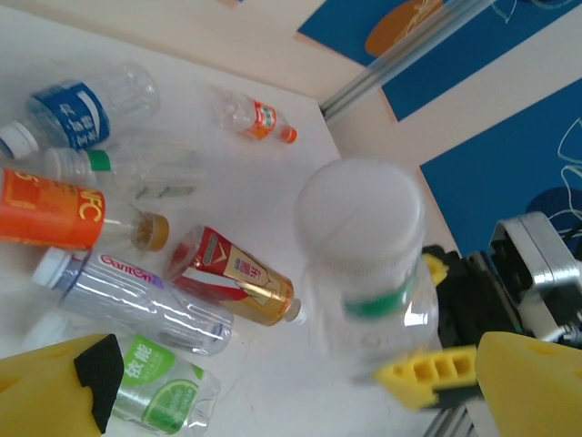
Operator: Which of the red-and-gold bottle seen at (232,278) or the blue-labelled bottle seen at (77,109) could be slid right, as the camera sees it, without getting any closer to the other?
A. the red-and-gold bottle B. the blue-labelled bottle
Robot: A.
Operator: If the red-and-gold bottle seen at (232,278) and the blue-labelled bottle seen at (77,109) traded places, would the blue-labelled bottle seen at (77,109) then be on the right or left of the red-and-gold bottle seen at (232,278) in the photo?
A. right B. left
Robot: A.
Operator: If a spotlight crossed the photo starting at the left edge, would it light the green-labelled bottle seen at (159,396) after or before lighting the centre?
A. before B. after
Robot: A.
